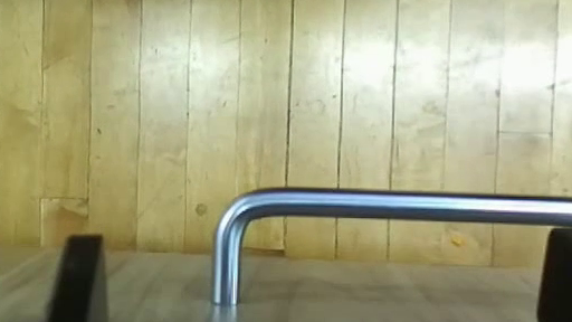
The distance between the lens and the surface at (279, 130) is 951 mm.
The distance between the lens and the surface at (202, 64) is 943 mm.
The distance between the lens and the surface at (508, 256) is 962 mm.
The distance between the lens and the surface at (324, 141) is 954 mm.
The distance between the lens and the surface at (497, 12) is 957 mm.
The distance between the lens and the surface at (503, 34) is 958 mm.
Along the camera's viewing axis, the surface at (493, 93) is 960 mm out.
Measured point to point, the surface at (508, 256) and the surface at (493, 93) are 185 mm apart.
